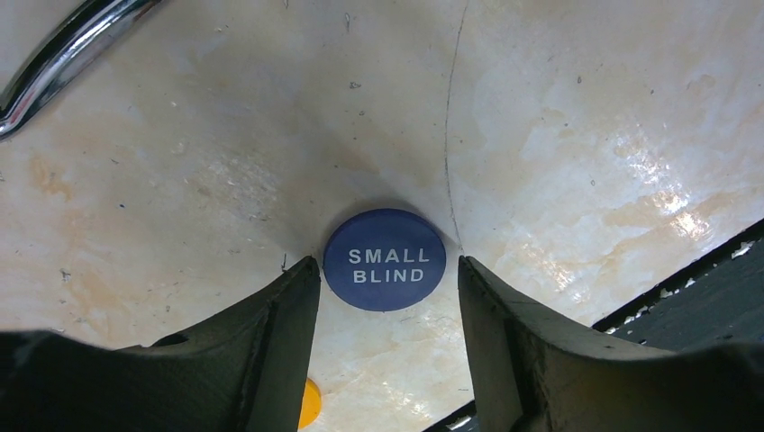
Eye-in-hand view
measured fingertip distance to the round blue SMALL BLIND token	0.9 centimeters
